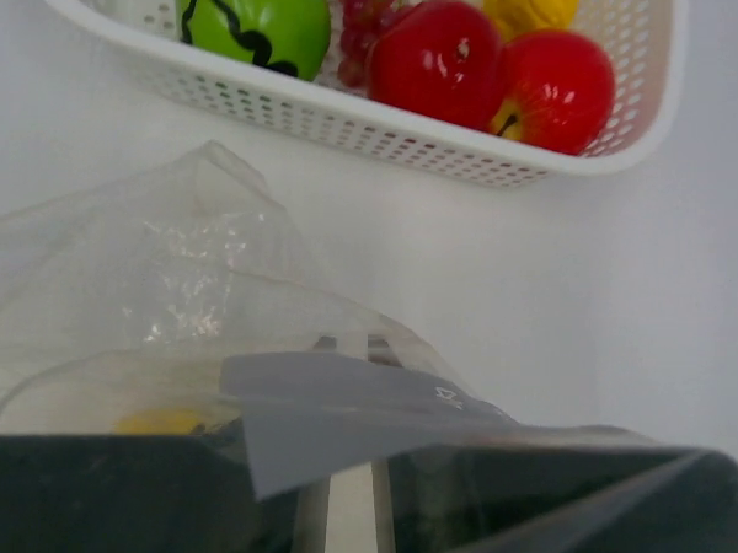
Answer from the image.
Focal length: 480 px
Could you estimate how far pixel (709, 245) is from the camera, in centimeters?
36.6 centimeters
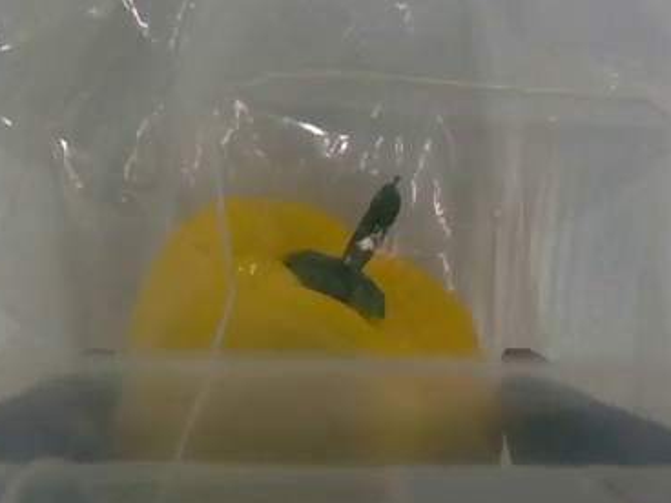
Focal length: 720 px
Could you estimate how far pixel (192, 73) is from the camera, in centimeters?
16.7 centimeters
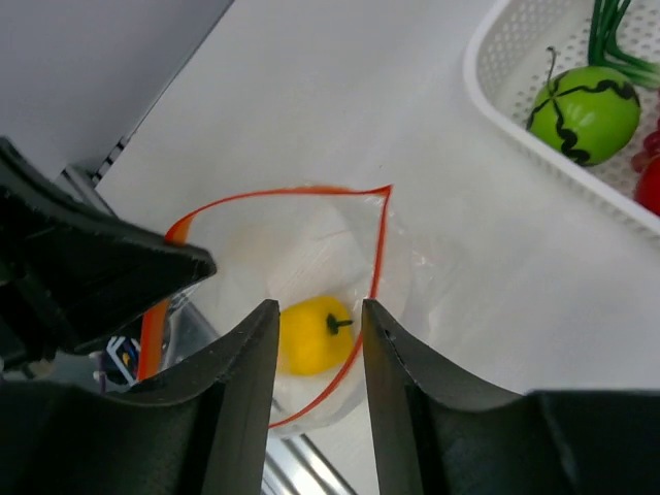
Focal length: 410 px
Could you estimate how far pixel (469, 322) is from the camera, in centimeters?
38.9 centimeters
